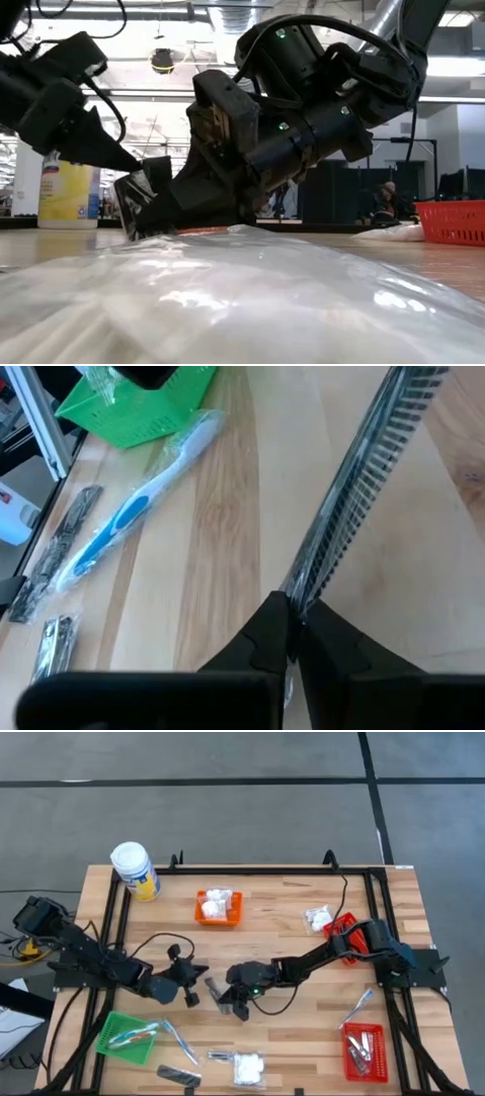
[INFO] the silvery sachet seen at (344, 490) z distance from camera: 87 mm
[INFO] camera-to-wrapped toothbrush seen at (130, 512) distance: 232 mm
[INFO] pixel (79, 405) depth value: 261 mm
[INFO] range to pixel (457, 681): 34 mm
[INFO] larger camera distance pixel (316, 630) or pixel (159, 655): pixel (159, 655)
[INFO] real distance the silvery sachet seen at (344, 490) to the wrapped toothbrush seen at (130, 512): 179 mm
